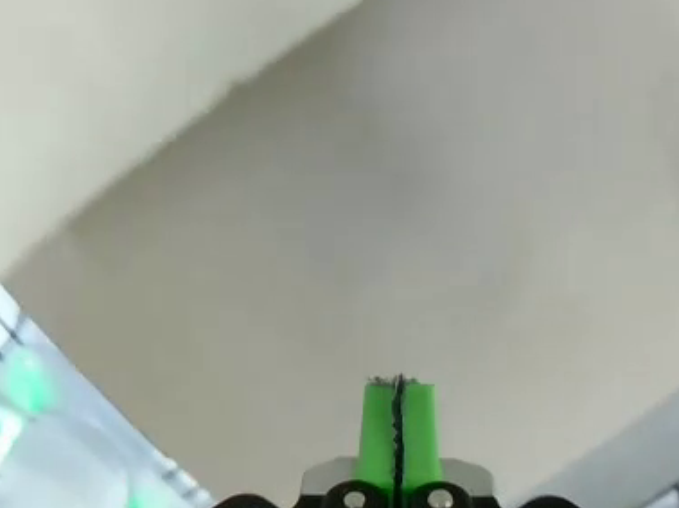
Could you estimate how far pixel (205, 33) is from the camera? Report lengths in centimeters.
20.8

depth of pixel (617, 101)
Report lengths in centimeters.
36.2

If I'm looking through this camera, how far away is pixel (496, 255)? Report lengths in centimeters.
39.1

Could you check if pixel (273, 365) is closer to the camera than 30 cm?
nope

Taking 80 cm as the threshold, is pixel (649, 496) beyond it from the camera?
yep

